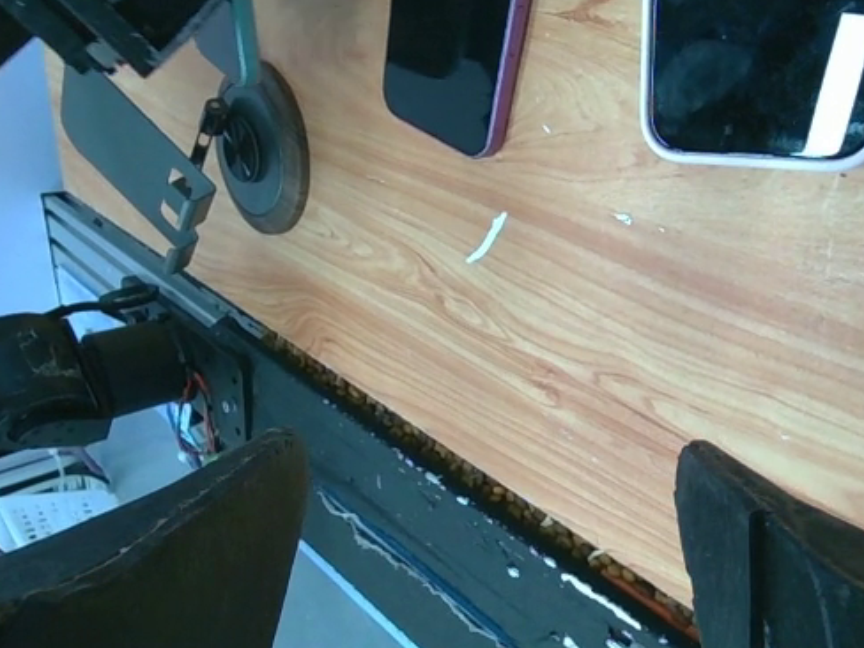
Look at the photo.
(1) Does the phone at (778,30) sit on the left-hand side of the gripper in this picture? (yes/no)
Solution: No
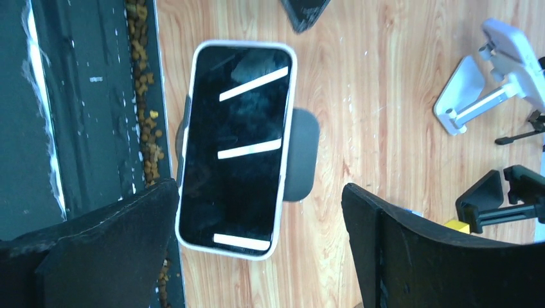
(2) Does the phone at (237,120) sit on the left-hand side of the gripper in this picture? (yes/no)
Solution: Yes
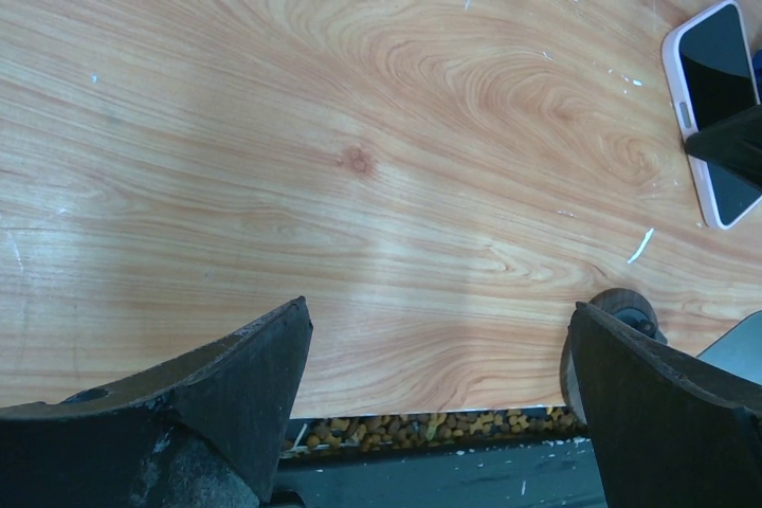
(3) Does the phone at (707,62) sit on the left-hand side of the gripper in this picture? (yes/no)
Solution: No
